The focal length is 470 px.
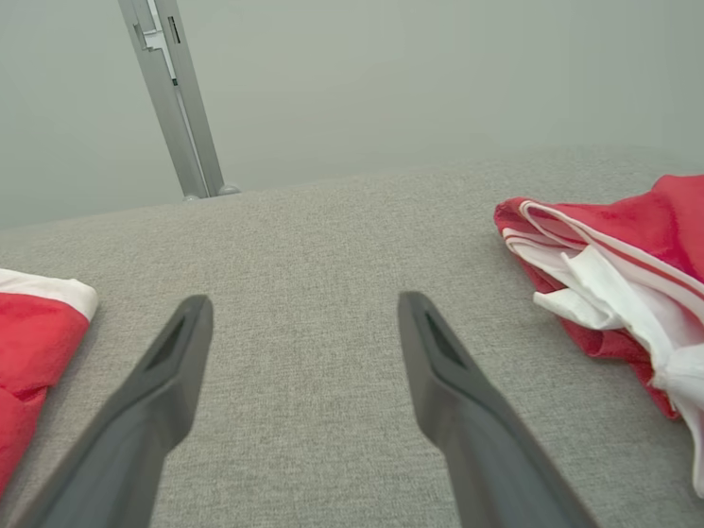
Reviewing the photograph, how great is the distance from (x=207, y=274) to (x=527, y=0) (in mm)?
621

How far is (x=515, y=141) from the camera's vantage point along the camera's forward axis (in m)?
0.785

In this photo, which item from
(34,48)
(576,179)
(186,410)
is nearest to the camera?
(186,410)

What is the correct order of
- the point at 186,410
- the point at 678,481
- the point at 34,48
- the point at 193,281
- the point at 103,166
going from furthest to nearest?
1. the point at 103,166
2. the point at 34,48
3. the point at 193,281
4. the point at 678,481
5. the point at 186,410

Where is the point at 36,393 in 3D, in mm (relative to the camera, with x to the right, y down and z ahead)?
(-158, 65, 213)

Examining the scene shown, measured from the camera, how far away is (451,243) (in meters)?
0.323

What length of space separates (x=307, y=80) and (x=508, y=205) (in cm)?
49.2

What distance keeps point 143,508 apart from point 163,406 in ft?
0.053

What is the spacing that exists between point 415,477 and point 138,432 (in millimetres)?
149

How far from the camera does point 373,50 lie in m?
0.688

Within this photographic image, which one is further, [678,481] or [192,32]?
[192,32]

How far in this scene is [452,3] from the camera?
0.667 metres

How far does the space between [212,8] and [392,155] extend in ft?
1.143

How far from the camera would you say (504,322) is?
0.848ft

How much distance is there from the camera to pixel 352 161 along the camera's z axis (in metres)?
0.777

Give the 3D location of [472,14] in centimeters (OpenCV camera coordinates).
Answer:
(16.5, -34.8, 67.9)

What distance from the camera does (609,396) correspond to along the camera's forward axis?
0.719ft

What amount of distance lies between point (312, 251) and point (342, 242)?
0.075 ft

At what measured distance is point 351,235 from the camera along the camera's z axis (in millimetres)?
342

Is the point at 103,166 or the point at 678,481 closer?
the point at 678,481

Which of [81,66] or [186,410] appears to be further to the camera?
[81,66]

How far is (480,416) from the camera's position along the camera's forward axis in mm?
78

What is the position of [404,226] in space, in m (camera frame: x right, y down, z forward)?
(0.037, -0.027, 0.349)
